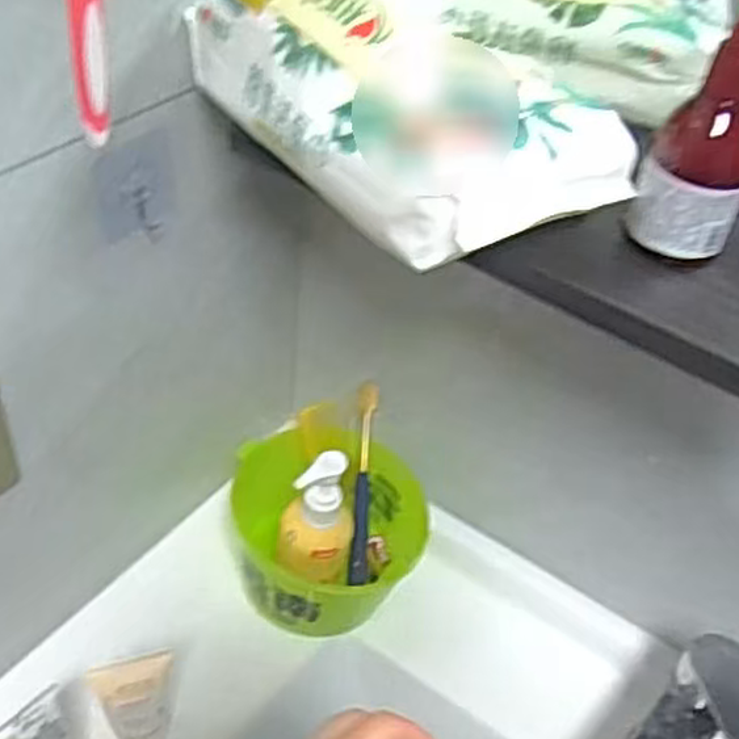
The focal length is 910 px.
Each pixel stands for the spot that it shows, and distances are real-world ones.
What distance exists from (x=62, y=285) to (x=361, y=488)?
0.951ft

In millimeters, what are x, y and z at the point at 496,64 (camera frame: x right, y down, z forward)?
(57, -135, 413)

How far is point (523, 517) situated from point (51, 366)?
1.220ft

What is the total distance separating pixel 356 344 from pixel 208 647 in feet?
0.867

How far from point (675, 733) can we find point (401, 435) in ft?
1.017

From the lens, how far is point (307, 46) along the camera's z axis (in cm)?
42.6

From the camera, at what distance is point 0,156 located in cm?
43.4

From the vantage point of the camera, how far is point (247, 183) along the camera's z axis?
60.0 cm

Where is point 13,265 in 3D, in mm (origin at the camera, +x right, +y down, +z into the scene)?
(-183, -53, 472)

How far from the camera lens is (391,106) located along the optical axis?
1.330ft

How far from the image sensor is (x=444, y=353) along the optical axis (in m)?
0.712

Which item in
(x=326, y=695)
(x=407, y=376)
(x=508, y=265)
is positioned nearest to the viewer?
(x=508, y=265)

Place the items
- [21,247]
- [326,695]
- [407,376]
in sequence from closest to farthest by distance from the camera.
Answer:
1. [21,247]
2. [326,695]
3. [407,376]

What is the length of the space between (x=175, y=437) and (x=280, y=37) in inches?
13.37

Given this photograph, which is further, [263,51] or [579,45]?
[579,45]

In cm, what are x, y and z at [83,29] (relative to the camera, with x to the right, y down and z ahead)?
(-10.0, -11.9, 32.7)

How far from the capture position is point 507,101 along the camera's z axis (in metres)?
0.404

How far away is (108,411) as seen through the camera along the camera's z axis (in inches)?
23.36

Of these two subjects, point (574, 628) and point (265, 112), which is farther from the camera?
point (574, 628)

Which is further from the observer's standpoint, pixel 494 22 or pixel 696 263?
pixel 494 22

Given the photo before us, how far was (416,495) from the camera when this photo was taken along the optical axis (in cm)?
68.9

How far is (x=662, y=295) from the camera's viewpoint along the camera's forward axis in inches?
16.06

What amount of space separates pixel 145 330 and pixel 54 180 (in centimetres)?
13.6
